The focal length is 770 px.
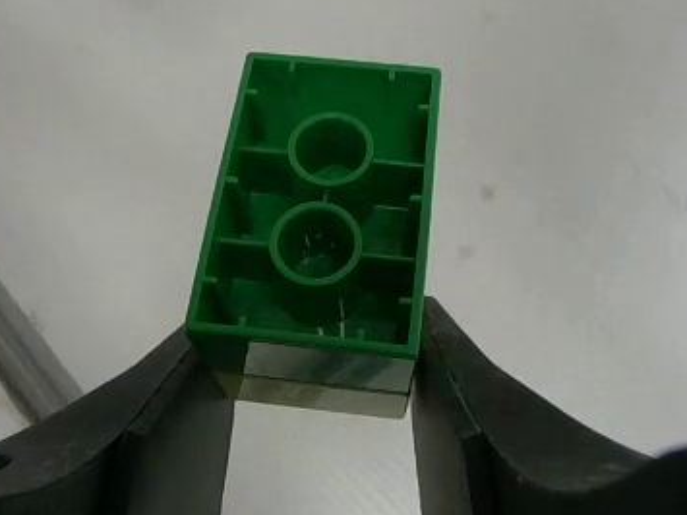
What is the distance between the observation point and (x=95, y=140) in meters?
0.383

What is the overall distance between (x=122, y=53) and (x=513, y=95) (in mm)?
196

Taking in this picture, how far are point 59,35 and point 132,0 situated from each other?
0.045 metres

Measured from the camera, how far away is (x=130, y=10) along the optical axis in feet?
1.248

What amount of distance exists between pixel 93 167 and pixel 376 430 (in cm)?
19.0

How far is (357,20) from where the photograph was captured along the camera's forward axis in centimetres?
34.5

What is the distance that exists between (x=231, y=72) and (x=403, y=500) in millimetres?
210

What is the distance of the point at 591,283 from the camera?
0.311m

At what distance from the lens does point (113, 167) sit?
379 mm

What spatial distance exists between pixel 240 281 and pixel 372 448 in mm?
231

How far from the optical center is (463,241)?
327 mm

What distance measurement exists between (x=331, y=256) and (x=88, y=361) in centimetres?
29.0

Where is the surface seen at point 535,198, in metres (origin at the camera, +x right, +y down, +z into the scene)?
(0.080, -0.025, 0.319)

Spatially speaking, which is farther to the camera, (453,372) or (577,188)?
(577,188)

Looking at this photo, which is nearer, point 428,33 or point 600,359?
point 600,359

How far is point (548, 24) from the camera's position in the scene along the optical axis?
1.049 feet

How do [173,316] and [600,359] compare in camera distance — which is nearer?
[600,359]

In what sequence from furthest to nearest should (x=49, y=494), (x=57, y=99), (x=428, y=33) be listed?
(x=57, y=99) → (x=428, y=33) → (x=49, y=494)

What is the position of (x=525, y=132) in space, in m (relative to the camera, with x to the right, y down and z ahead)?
(0.077, -0.053, 0.321)

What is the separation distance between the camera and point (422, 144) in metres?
0.120

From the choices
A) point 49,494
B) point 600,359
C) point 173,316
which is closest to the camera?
point 49,494

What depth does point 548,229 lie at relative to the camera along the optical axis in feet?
1.039

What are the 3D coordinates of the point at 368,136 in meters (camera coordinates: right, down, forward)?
(0.004, -0.018, 0.116)
